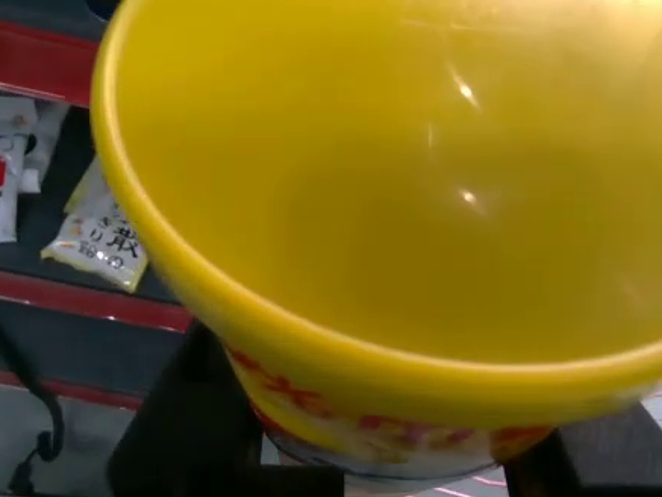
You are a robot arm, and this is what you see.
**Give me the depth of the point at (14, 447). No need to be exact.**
1.02 meters

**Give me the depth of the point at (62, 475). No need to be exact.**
1.01 meters

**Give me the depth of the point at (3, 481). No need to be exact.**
0.99 meters

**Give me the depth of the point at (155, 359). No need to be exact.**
0.99 meters

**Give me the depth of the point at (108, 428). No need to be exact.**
1.05 meters

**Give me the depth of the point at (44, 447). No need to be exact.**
1.02 meters

